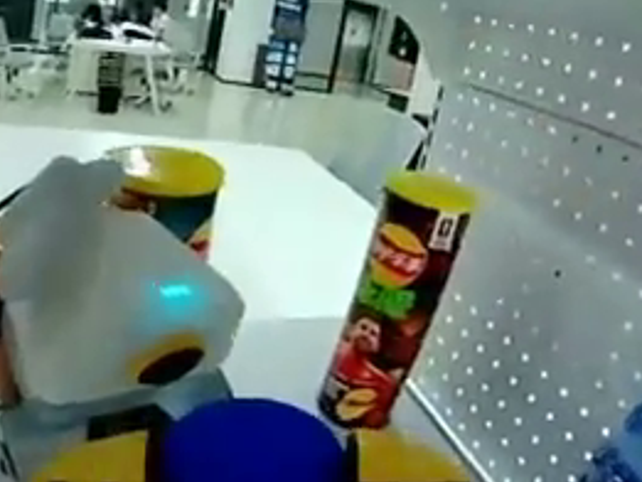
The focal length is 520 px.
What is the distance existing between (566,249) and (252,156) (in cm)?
152.4

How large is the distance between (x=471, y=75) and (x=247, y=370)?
1.116 ft

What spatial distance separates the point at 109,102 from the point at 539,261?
5.521 m

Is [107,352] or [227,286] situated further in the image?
[227,286]

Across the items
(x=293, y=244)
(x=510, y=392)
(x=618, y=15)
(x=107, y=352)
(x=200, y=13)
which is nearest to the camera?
(x=107, y=352)

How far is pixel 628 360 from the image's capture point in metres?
0.303

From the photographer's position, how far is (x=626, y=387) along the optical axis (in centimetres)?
30.3

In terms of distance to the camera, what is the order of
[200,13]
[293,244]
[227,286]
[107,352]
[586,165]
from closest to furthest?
1. [107,352]
2. [227,286]
3. [586,165]
4. [293,244]
5. [200,13]

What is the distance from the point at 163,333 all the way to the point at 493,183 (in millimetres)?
356

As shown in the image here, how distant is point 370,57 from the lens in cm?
670.7

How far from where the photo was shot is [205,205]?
10.71 inches

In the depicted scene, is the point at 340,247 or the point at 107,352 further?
the point at 340,247

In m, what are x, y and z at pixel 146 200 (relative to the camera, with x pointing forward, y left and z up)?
(0.253, 0.089, 0.020)

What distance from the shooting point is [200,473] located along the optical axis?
0.091 meters

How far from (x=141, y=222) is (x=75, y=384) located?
0.059m

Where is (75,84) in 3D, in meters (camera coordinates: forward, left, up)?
(5.387, 2.866, 1.804)

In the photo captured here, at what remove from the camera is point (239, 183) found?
1493mm

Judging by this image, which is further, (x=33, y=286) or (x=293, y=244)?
(x=293, y=244)

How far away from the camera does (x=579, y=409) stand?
0.337 m

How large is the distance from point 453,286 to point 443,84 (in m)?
0.197

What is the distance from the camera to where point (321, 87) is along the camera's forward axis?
6.931 m

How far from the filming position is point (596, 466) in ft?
0.732

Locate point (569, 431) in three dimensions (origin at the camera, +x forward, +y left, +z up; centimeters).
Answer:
(34.2, -18.9, -14.7)
